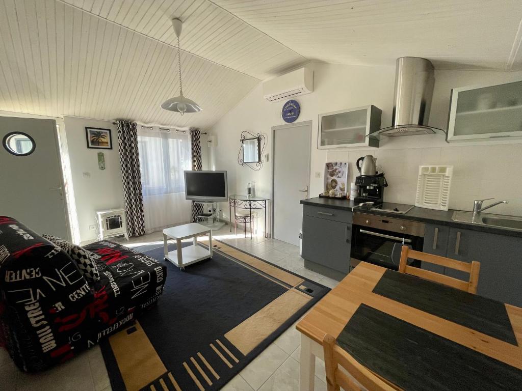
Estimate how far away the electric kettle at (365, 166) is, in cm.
234.6
